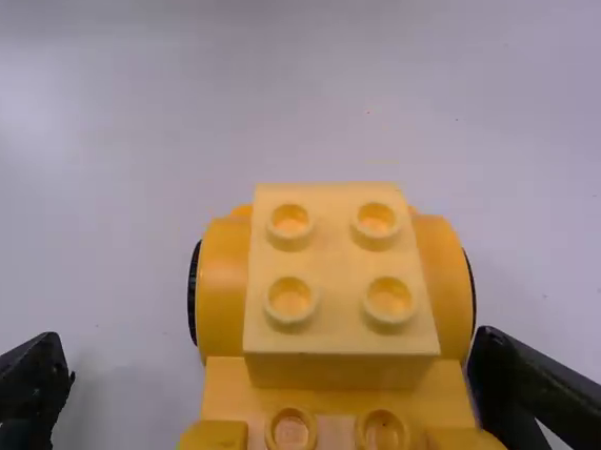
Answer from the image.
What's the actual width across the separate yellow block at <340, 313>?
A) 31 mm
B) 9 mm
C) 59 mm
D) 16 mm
A
